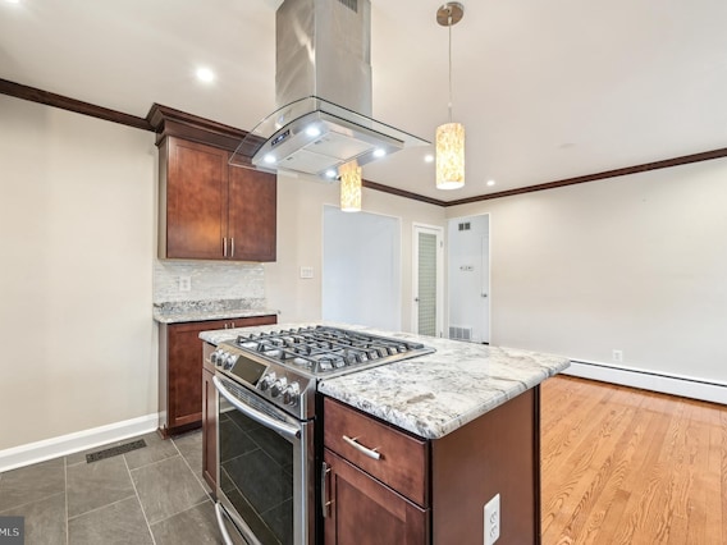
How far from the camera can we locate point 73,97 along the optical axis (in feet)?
7.67

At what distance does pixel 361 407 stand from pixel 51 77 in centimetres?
280

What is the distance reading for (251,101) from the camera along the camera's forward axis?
2482 mm

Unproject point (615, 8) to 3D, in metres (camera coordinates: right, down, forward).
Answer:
(1.19, -1.26, 1.70)

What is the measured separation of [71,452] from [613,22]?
421cm

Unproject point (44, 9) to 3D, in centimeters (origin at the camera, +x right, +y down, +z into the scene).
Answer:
(-155, -128, 159)

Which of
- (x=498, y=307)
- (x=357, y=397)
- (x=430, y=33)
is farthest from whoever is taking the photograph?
(x=498, y=307)

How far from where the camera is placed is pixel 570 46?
77.5 inches

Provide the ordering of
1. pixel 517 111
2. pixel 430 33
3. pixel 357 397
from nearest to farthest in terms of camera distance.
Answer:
1. pixel 357 397
2. pixel 430 33
3. pixel 517 111

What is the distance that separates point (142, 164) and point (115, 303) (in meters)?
1.13

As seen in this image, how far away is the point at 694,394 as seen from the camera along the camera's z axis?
12.2ft

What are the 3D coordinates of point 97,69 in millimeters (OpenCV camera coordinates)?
(-1639, -1251, 2039)

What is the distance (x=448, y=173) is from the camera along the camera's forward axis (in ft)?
5.47

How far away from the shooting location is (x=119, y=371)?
2.59m

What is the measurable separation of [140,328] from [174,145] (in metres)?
1.48

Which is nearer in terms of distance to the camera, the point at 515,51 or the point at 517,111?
the point at 515,51

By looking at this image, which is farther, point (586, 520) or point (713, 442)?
point (713, 442)

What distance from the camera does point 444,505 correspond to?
90cm

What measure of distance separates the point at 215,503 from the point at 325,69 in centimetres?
222

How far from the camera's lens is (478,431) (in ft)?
3.45

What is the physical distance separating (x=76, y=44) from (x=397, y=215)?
3.90 meters

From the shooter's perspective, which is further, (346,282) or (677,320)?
(346,282)

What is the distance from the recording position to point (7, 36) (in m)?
1.74
